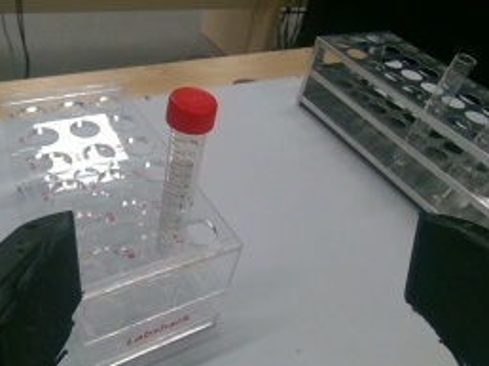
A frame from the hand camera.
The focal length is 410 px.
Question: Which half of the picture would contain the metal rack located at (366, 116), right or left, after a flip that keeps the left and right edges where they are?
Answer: right

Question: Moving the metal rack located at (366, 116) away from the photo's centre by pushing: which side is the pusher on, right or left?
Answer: left

